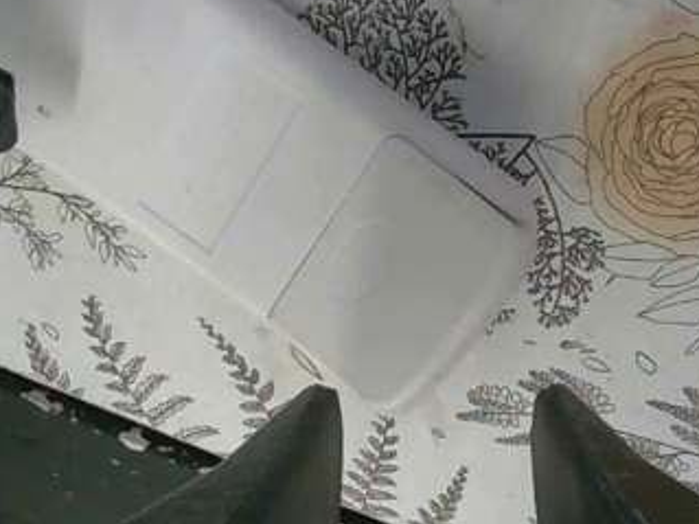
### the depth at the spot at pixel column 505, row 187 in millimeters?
Around 181mm.

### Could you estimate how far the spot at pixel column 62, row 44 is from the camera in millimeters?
Around 189mm.

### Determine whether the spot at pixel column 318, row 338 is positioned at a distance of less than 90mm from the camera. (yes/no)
No.

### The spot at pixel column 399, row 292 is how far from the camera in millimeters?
Around 185mm.

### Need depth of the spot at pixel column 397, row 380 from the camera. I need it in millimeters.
Around 190mm.

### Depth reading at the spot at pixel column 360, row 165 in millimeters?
Around 180mm.

